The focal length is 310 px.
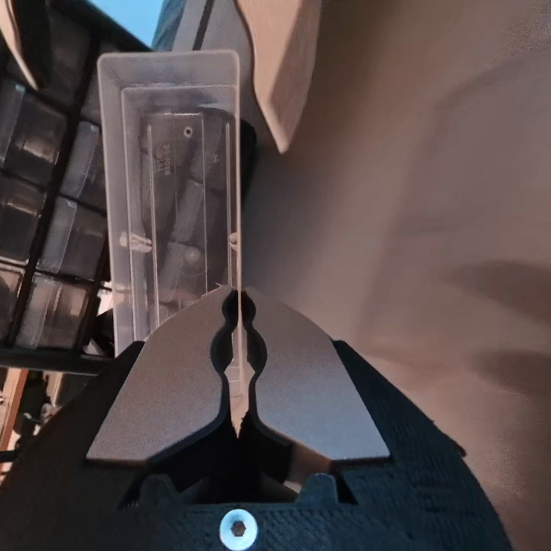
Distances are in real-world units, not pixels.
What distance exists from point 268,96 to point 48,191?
0.669 ft

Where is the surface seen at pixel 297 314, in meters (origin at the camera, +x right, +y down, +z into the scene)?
(0.006, 0.014, 0.108)

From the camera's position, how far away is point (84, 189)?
0.24 meters

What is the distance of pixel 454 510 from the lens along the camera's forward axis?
5.4 centimetres

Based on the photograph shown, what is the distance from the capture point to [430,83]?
21.6cm

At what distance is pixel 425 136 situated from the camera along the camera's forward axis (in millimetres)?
206

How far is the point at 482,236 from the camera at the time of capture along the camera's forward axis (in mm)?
165

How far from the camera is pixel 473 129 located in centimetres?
18.7

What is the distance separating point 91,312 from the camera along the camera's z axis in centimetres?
24.3

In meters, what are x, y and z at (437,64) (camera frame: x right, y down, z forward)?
(0.093, -0.122, 0.217)

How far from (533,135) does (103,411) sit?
20.5 cm

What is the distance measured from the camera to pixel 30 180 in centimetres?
21.5

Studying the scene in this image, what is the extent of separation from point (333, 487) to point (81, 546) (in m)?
0.04

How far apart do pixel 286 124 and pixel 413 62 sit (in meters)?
0.16

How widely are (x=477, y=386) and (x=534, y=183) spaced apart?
0.303ft

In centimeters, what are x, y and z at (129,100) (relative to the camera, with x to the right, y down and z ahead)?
(-6.7, -7.7, 14.5)

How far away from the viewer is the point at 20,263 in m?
0.21
